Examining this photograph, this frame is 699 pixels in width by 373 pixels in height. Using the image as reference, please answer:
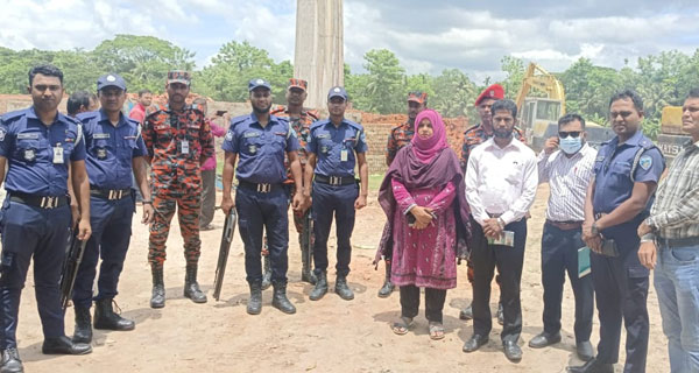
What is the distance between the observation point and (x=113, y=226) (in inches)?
167

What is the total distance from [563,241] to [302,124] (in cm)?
292

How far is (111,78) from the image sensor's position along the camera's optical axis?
4188mm

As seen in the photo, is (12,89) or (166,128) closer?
(166,128)

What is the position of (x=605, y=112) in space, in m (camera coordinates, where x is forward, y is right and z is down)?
(53.66, 26.12, -7.56)

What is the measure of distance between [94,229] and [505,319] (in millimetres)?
3260

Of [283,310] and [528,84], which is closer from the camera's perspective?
[283,310]

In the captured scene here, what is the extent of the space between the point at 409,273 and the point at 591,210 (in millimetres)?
1488

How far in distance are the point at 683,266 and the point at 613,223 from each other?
0.58 meters

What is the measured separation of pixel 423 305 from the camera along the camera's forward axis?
525 centimetres

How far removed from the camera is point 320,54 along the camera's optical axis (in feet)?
28.3

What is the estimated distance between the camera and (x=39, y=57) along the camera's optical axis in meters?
49.2

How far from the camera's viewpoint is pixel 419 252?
14.2ft

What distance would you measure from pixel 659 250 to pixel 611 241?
45 cm

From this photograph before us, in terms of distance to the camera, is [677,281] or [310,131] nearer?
[677,281]

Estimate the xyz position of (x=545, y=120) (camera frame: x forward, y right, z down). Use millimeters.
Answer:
(20703, 7738, -2595)

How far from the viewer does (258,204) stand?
187 inches

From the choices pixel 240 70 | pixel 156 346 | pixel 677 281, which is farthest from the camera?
pixel 240 70

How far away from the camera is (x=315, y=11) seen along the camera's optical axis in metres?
8.44

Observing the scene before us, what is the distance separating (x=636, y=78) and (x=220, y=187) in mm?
61793

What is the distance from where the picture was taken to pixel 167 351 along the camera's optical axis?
3984 mm

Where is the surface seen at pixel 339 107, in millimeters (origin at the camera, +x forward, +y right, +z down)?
(5191, -98, -777)

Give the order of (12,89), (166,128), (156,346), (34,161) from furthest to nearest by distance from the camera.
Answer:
(12,89) > (166,128) > (156,346) > (34,161)
